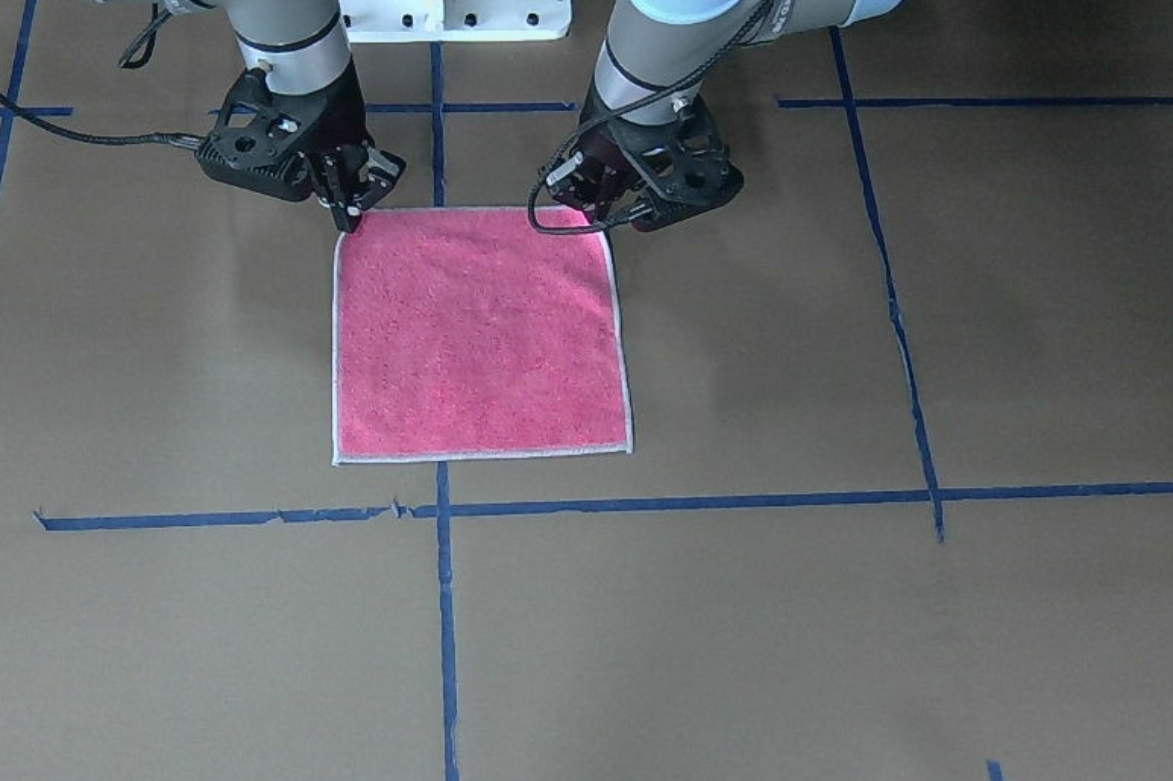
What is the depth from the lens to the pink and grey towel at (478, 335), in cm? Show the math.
Actual size ≈ 24.8 cm
Edges: (333, 335), (624, 335)
Size in the image = 624 − 333 = 291 px
Focal length ≈ 1050 px
Distance from the camera = focal length × actual size / size in the image = 1050 × 24.8 / 291 = 89.5 cm
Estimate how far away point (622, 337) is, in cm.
90.3
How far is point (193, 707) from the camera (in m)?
0.765
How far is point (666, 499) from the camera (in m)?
0.847
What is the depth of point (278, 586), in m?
0.808
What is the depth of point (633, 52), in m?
0.688
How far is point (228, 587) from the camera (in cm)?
80.5
